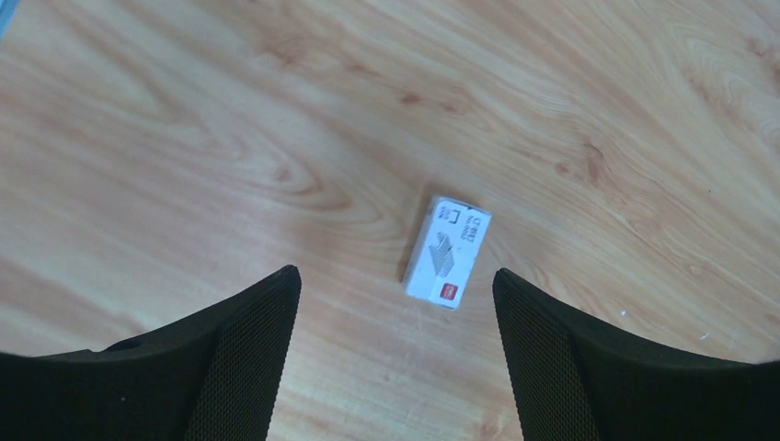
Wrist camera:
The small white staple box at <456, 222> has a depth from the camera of 8.2 inches.
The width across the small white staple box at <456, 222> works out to 1.3 inches.
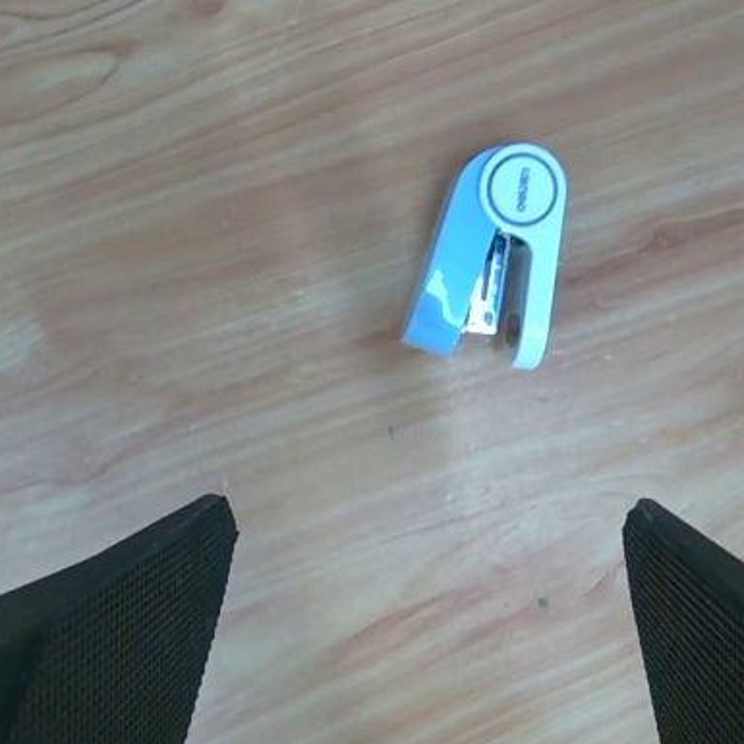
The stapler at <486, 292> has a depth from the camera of 9.9 inches.
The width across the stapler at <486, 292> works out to 1.5 inches.
